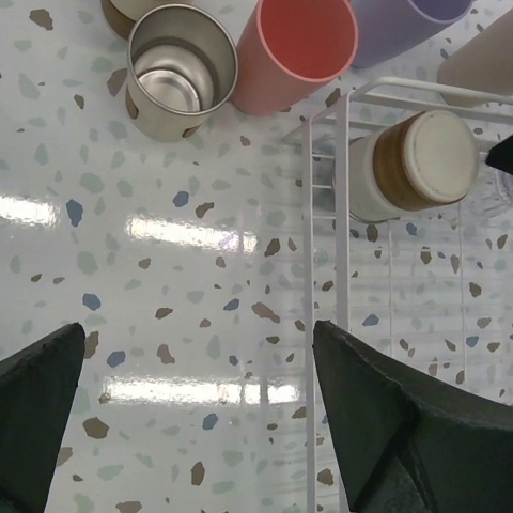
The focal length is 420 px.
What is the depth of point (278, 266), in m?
0.389
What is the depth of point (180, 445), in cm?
35.6
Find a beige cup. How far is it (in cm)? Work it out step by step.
Pixel: (419, 165)
Edge pixels: (399, 124), (421, 210)
Size in the image = √((421 - 399)² + (210 - 124)²) = 89 px
Real size ≈ 6.4 cm
Distance = focal length · real size / size in the image = 420 · 6.4 / 89 = 30.2 cm
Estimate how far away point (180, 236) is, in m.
0.362
